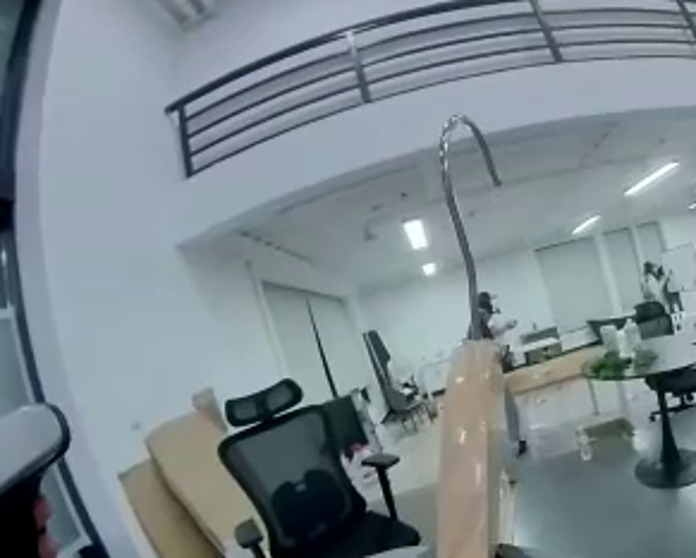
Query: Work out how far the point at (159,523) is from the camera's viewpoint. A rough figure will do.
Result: 1.78 meters
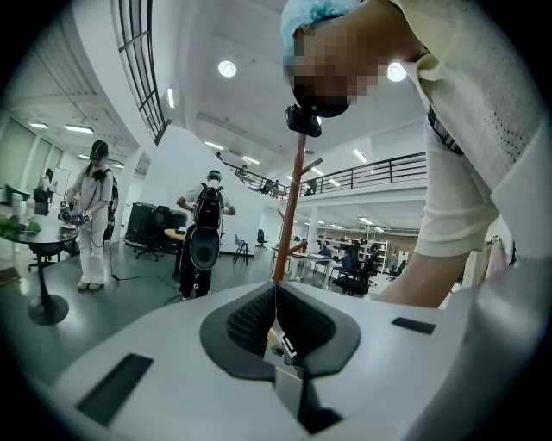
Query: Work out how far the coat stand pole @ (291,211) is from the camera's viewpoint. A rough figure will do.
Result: 0.45 meters
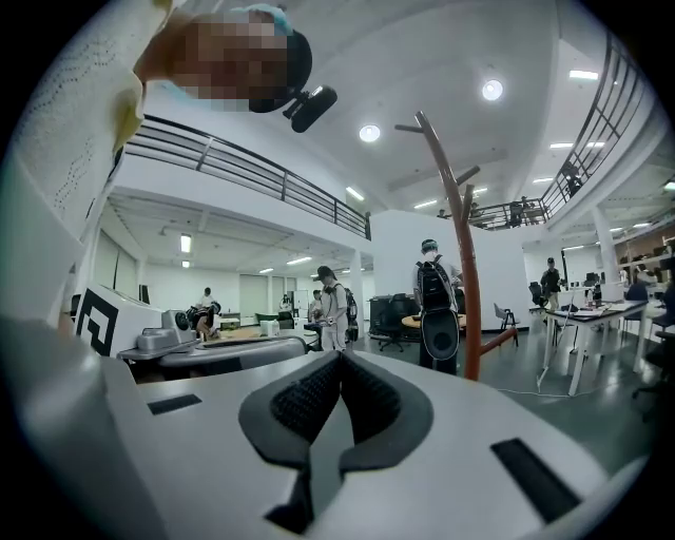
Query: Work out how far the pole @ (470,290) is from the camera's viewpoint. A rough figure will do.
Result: 0.29 meters
